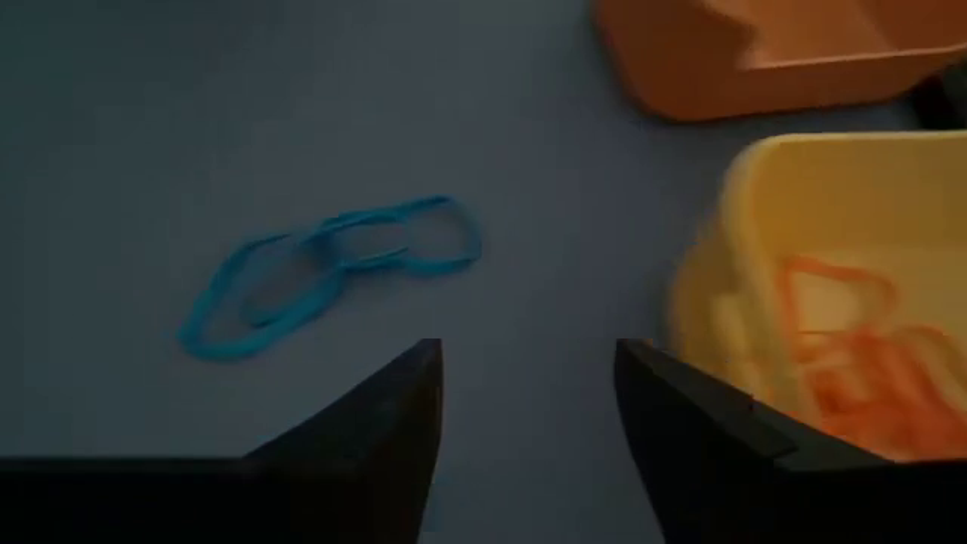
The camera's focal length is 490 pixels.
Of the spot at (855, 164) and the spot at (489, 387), the spot at (489, 387) is lower.
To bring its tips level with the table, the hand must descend 9.5 centimetres.
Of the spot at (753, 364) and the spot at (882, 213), the spot at (753, 364) is higher.
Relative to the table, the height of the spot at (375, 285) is 0.0 centimetres.
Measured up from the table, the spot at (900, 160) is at 6.9 centimetres.
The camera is 20.1 centimetres above the table.
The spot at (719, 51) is 5.7 centimetres above the table.
